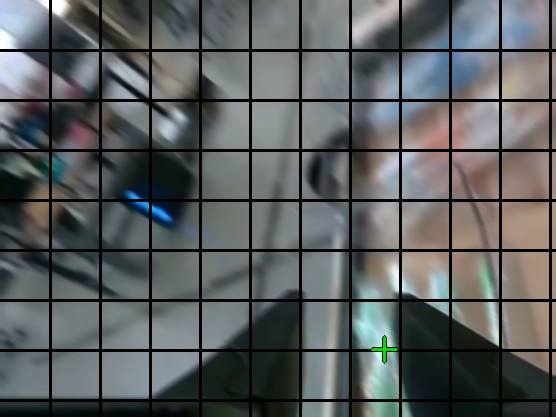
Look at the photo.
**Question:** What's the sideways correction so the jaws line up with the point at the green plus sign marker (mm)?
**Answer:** 49 mm to the right

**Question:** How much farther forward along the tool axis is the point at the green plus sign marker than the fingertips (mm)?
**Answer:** 219 mm

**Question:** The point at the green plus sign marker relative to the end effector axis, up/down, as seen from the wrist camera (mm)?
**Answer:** 154 mm down

